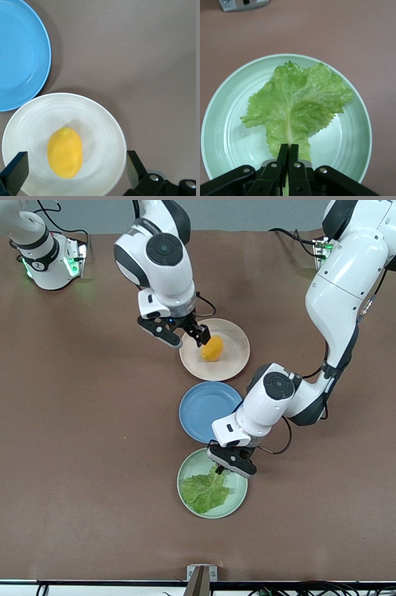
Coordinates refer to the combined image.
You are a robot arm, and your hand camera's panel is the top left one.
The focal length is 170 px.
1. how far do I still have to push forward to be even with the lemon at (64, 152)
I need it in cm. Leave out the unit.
9.0
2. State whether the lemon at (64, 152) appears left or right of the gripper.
left
